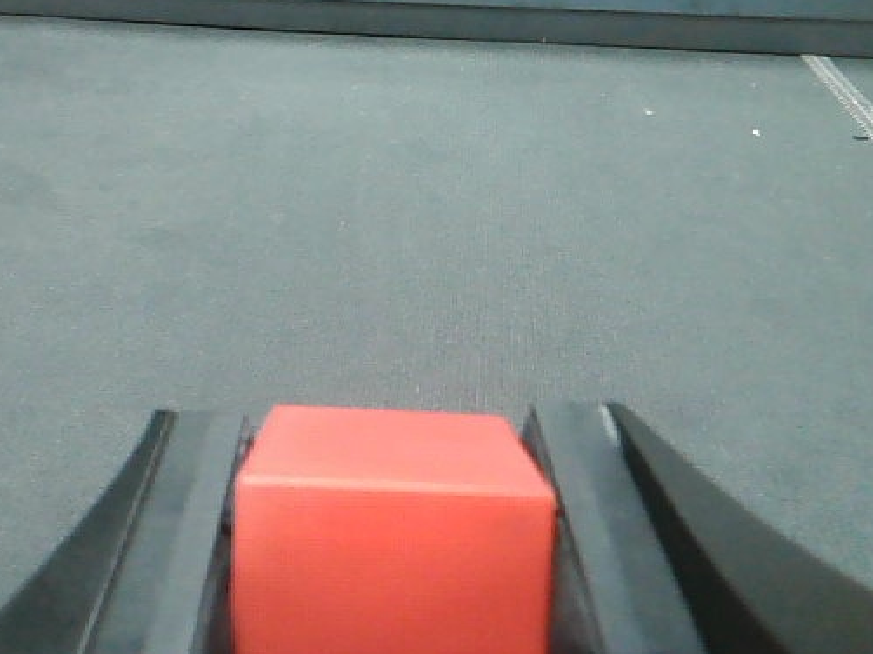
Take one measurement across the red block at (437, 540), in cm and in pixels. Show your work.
Actual span ≈ 3.3 cm
Edge pixels: (233, 540), (553, 540)
Span in the image = 553 - 233 = 320 px
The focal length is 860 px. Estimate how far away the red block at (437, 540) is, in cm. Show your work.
Distance = focal length * actual span / span in the image = 860 * 3.3 / 320 = 8.9 cm
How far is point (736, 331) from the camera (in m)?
0.534
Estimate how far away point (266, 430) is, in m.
0.106
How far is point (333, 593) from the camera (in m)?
0.091
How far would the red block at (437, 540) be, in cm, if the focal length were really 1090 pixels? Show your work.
Distance = focal length * actual span / span in the image = 1090 * 3.3 / 320 = 11.2 cm
